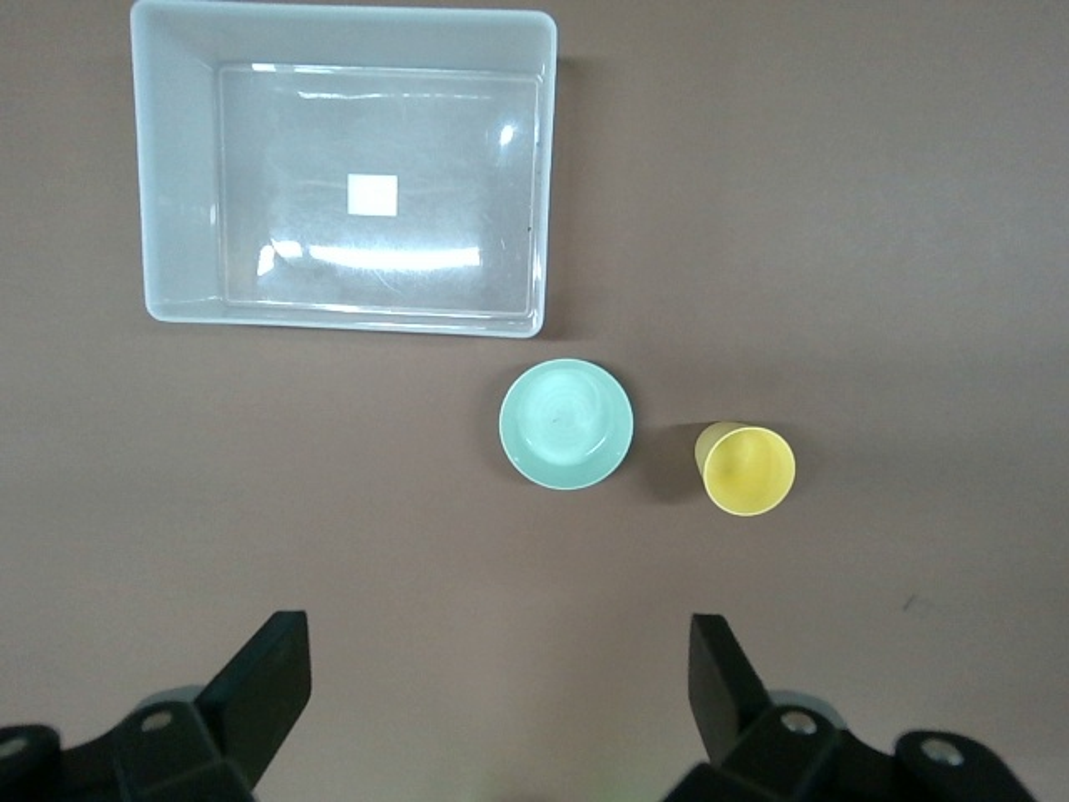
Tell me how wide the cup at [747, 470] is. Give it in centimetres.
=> 8.6 cm.
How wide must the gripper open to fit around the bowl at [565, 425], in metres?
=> 0.126 m.
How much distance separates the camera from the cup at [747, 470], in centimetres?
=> 60.2 cm.
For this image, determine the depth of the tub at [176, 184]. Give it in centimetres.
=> 54.9 cm.
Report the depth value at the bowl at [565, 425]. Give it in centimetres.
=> 62.8 cm.
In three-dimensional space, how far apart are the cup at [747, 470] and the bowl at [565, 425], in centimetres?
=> 17.5 cm.
